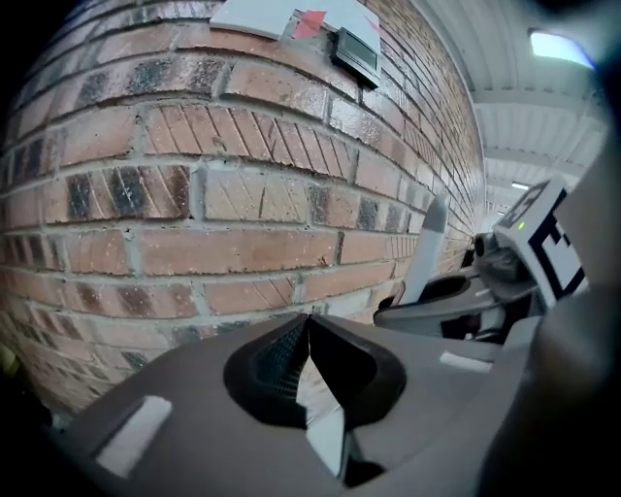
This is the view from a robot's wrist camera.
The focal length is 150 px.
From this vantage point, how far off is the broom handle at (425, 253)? 10.5 cm
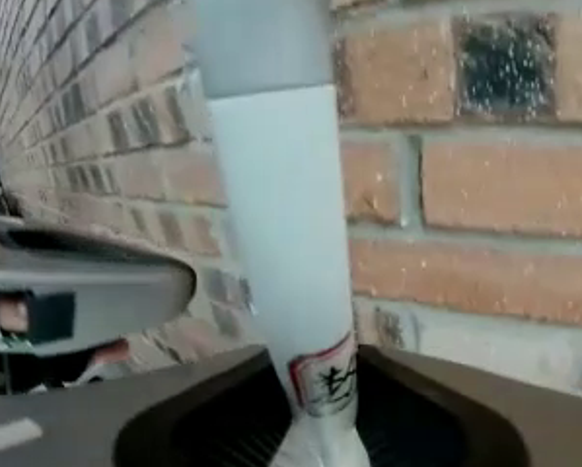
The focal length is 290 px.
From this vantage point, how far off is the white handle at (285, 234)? 5.4 cm
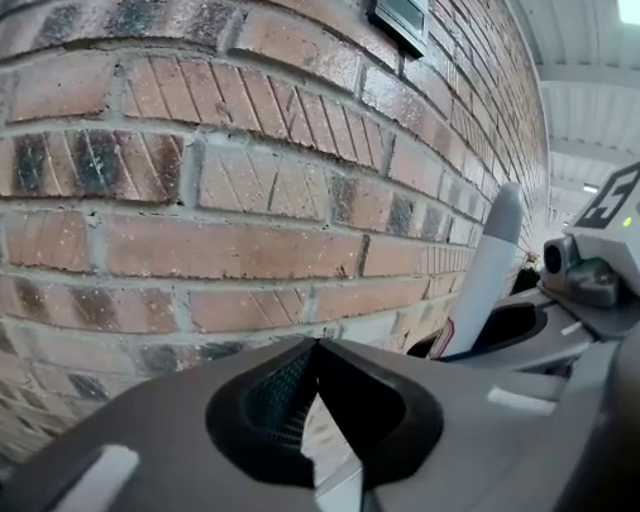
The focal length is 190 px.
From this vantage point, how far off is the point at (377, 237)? 22.1 cm
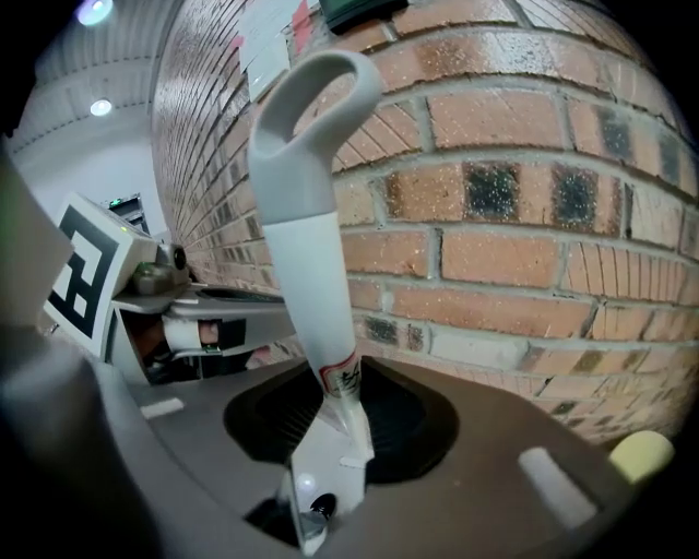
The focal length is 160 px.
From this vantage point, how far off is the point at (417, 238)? 15.2 cm
